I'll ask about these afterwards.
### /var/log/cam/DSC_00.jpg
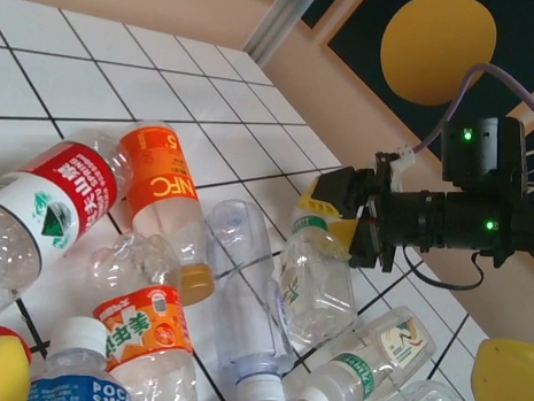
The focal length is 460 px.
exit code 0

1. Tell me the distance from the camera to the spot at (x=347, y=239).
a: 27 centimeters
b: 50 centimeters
b
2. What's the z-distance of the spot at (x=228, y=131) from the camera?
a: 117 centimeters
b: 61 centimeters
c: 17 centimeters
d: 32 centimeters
b
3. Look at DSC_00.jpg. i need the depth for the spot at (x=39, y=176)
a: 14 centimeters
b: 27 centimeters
b
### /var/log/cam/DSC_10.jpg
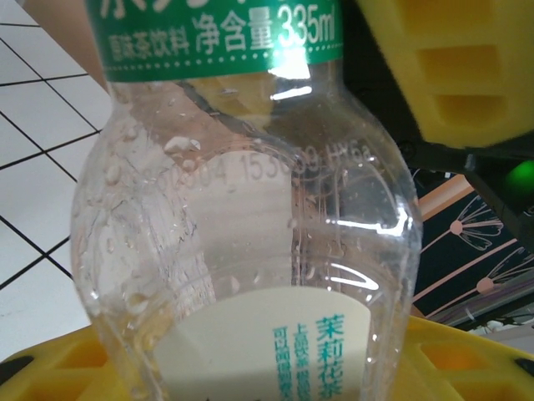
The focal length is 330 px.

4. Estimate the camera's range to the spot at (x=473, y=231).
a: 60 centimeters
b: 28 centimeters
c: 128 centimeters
a
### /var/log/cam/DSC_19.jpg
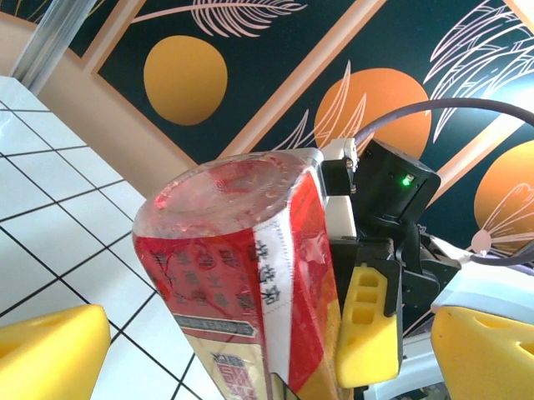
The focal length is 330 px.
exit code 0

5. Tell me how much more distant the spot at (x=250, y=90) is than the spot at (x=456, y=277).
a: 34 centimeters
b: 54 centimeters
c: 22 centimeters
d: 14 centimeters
a
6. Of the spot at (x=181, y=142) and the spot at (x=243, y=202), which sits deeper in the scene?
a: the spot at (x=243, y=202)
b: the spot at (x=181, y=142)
b
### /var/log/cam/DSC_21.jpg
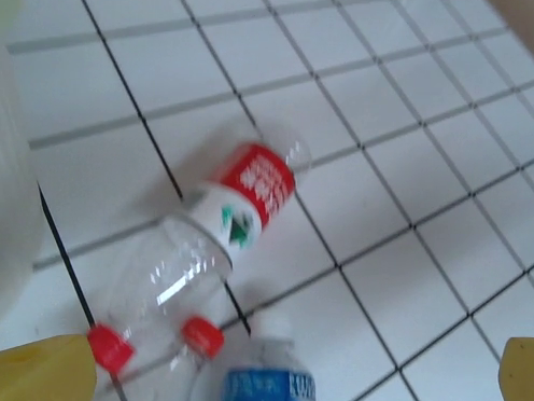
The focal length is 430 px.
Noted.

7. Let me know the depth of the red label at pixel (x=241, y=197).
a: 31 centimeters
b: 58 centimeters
a
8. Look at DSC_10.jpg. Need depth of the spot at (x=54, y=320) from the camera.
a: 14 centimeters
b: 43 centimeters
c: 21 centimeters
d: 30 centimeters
d
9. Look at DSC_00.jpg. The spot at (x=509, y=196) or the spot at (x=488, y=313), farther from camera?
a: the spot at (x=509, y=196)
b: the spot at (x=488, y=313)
b
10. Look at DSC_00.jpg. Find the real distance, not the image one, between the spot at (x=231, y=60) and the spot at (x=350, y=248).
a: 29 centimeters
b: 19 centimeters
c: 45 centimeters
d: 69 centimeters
c
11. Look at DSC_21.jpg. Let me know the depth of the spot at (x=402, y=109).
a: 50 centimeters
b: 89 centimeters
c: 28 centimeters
a
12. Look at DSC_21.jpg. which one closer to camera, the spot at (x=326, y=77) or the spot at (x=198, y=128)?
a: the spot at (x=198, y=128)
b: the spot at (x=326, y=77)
a
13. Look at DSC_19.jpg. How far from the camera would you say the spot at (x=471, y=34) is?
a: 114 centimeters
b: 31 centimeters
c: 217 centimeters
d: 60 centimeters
d
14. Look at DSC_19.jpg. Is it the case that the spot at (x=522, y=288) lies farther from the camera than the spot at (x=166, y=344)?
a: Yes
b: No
b
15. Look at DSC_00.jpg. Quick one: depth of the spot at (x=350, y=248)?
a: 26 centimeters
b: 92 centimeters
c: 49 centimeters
c
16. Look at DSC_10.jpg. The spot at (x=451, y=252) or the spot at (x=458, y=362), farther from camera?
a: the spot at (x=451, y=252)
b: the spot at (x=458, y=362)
a
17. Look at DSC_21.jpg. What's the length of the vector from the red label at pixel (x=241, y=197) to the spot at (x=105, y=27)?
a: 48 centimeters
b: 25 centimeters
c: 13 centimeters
b
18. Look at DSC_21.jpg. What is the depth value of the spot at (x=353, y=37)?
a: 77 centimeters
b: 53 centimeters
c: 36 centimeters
b
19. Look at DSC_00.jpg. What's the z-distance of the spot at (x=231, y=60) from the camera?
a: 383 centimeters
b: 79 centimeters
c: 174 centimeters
b
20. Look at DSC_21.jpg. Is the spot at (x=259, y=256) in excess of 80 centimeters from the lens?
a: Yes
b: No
b
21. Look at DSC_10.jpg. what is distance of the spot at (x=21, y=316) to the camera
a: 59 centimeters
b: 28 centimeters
b
